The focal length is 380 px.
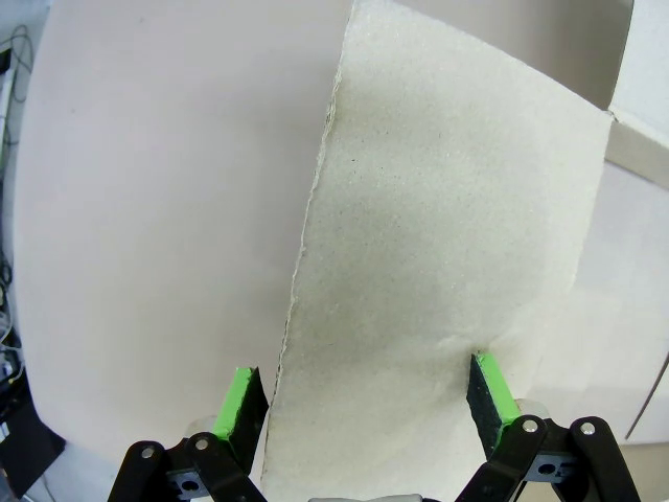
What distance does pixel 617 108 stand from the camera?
13.1cm

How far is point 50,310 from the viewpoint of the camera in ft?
0.987

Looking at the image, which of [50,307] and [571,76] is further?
[50,307]

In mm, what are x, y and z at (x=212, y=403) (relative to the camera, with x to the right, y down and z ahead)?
(-106, 127, 302)

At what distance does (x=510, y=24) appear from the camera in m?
0.215

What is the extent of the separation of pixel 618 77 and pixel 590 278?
170mm

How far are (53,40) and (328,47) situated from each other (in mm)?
266

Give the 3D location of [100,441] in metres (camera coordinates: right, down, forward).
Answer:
(-0.262, 0.208, 0.333)

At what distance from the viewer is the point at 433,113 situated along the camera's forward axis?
0.360 ft

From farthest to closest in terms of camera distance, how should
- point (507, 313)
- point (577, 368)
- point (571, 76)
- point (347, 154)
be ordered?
point (577, 368), point (571, 76), point (507, 313), point (347, 154)

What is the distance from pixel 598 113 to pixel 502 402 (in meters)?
0.118

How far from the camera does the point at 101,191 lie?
26.9 cm

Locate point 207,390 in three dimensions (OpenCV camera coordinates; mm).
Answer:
(-109, 115, 300)

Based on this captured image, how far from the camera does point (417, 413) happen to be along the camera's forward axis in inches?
5.43

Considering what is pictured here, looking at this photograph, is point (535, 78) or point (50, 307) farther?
point (50, 307)

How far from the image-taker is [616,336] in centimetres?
25.5

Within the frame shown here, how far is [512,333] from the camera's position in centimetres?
13.7

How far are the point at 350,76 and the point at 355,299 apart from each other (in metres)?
0.070

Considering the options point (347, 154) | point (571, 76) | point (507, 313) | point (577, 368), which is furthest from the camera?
point (577, 368)

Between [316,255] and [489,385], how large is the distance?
0.072 metres

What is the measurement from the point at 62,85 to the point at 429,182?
1.084 ft

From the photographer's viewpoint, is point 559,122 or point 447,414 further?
point 447,414

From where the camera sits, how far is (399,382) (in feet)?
0.437
